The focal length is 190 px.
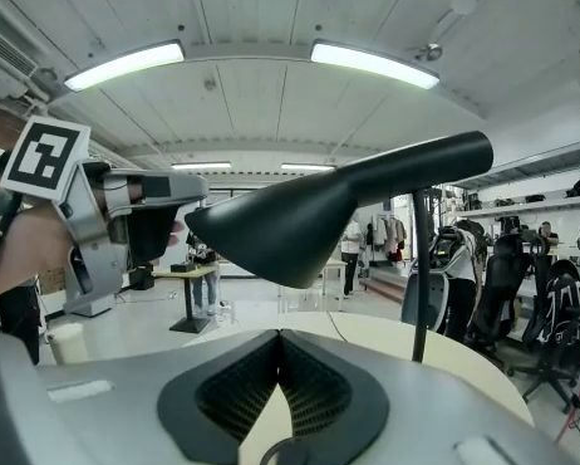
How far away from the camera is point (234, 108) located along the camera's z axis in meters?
1.98

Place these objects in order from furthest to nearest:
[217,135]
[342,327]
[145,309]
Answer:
[217,135] > [145,309] > [342,327]

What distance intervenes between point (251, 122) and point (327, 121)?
38.82 inches

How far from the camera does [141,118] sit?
6.036 ft

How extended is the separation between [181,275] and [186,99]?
188.7 centimetres

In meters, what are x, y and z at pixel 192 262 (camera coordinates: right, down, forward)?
(-1.023, 0.308, 1.840)

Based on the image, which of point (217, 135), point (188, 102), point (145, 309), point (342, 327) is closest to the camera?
point (342, 327)

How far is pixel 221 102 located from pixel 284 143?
120.0 cm

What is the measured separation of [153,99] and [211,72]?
808mm

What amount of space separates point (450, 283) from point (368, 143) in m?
2.57

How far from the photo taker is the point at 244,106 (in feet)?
6.40

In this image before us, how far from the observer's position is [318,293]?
3.10 m

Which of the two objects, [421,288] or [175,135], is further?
[175,135]

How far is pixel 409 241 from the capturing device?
4539mm

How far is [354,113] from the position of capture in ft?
6.81

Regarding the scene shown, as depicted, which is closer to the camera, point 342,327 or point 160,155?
point 342,327

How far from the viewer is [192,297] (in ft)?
6.94

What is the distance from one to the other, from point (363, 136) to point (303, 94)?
124.2 cm

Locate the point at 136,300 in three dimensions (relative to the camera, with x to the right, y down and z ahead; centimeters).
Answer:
(-235.5, 104.3, 230.8)

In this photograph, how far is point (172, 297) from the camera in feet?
8.62

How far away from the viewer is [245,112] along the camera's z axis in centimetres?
207.1

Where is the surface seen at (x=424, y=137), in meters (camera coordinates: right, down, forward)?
(2.042, -1.437, 2.388)

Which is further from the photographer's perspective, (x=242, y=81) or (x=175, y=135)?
(x=175, y=135)
